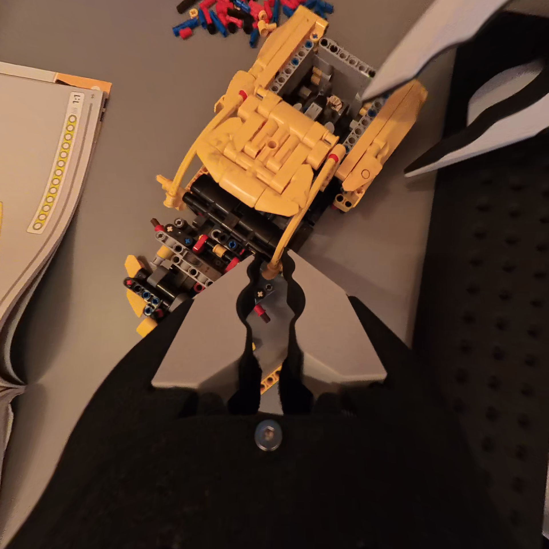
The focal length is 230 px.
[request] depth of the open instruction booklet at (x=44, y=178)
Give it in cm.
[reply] About 19.3 cm from the camera.
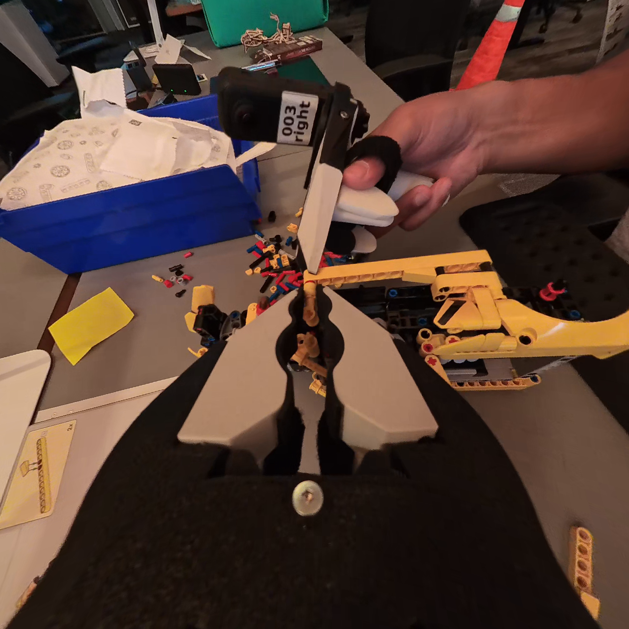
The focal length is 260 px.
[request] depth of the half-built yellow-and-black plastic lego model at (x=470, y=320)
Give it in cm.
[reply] About 12.8 cm from the camera.
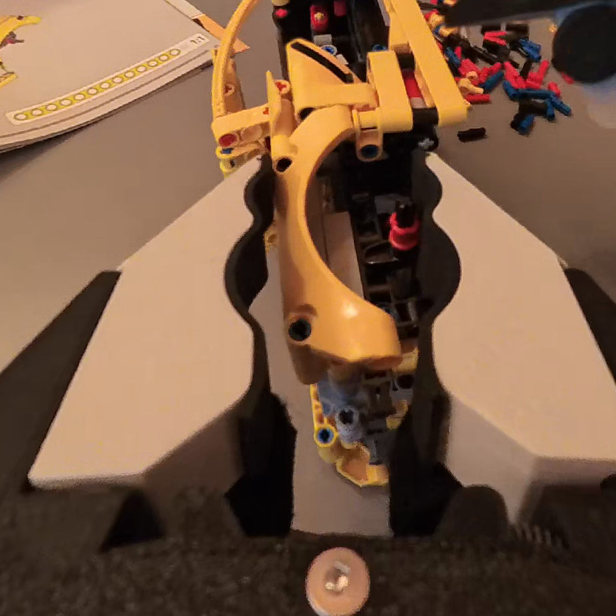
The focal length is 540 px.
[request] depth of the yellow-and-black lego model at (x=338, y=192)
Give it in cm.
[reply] About 14.9 cm from the camera.
